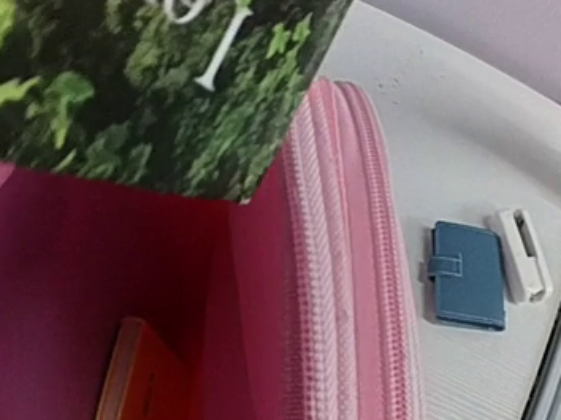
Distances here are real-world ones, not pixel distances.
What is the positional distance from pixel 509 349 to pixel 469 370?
0.050 m

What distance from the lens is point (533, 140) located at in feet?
2.101

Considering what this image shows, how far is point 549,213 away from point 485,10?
31.4 cm

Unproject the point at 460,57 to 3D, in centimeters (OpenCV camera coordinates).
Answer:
(24.9, -21.9, 71.5)

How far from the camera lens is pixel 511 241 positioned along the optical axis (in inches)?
20.21

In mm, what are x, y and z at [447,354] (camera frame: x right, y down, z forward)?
(154, 132, 468)

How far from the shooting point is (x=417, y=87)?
0.665m

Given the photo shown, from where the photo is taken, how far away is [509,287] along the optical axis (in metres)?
0.504

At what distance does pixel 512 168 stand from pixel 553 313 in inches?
7.45

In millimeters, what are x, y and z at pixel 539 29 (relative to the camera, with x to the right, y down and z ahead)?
(352, -260, 665)

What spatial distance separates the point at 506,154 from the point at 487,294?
0.696ft

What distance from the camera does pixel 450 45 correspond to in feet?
2.391

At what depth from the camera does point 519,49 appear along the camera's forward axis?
0.707m

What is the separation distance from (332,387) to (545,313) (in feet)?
1.629

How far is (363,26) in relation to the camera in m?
0.728

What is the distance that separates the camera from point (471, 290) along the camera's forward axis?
487 mm

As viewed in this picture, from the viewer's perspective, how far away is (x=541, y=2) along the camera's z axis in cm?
63.8
